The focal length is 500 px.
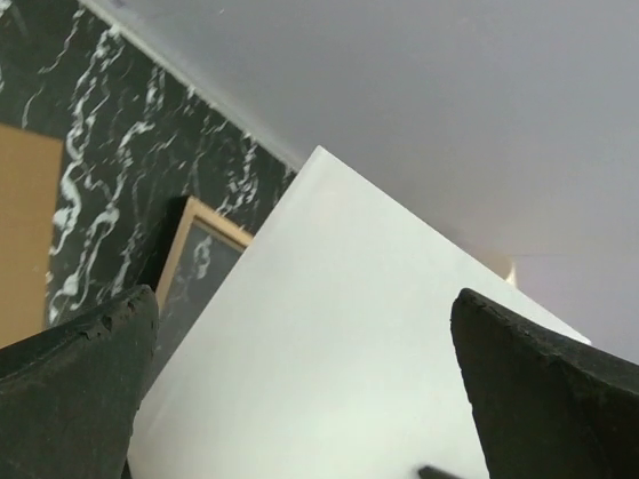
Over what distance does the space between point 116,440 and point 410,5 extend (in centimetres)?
42.2

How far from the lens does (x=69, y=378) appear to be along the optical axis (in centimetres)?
9.4

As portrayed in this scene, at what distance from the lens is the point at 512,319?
0.374 feet

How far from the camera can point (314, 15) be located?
45.9cm

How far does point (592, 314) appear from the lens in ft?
2.832

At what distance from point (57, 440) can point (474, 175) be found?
26.81 inches

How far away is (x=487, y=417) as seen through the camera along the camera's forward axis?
0.399 feet

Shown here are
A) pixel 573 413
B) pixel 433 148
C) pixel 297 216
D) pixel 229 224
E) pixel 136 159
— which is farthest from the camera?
pixel 433 148

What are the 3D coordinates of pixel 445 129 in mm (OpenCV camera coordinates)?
(153, -134, 604)

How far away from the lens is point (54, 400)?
3.50 inches

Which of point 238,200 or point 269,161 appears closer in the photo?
point 238,200

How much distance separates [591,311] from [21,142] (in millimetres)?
884

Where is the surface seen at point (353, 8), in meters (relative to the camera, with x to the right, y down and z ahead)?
(0.031, -0.208, 0.444)

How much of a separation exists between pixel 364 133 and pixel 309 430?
0.380 m

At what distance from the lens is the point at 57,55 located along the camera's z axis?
1.432 feet

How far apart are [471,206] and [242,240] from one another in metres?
0.392

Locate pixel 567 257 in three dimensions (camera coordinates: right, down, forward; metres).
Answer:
(0.461, 0.034, 0.921)

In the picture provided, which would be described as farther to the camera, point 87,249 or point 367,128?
point 367,128

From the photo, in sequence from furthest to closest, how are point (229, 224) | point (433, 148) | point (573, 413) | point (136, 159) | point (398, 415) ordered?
point (433, 148), point (229, 224), point (136, 159), point (398, 415), point (573, 413)

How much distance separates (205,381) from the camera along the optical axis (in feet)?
1.335

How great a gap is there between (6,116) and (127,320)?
36.9cm

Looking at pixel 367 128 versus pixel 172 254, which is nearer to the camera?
pixel 172 254

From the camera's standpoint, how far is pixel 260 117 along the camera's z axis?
63.7cm
